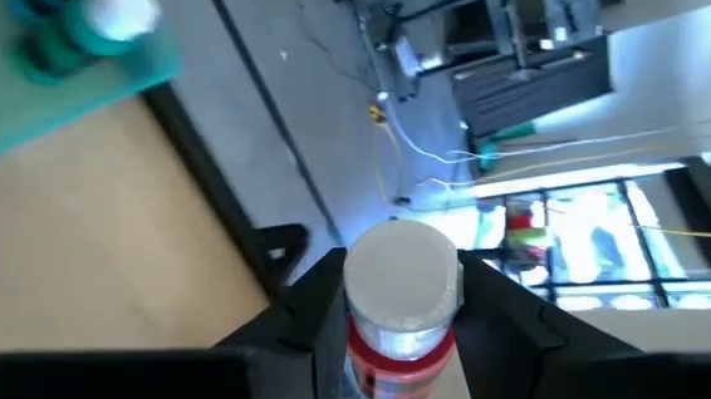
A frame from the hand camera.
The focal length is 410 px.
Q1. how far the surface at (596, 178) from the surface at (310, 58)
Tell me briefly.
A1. It's about 12.4ft.

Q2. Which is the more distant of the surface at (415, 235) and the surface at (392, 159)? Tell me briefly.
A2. The surface at (392, 159) is more distant.

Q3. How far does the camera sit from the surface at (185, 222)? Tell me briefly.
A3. The surface at (185, 222) sits about 1.1ft away.

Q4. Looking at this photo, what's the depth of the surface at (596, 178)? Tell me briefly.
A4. Roughly 14.7ft from the viewpoint.

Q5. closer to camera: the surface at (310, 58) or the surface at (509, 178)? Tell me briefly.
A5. Closer: the surface at (310, 58)

